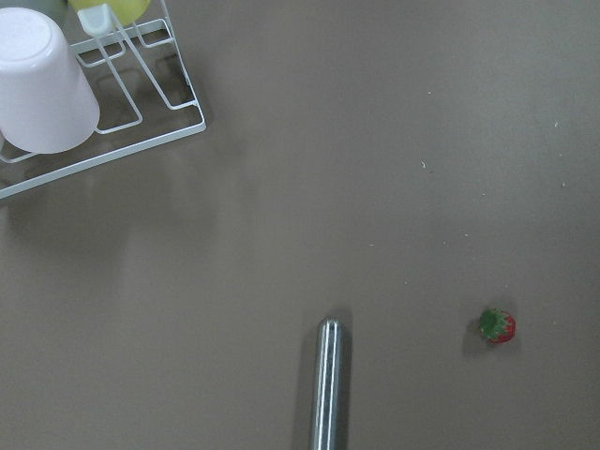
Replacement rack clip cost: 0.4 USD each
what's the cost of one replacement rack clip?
One replacement rack clip costs 0.4 USD.
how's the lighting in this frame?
fairly dim, with soft shadows
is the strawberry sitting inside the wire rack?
no, it's on the table
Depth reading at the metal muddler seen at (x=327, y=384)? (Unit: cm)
38.5 centimeters
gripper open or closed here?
can't tell, no fingers clearly visible
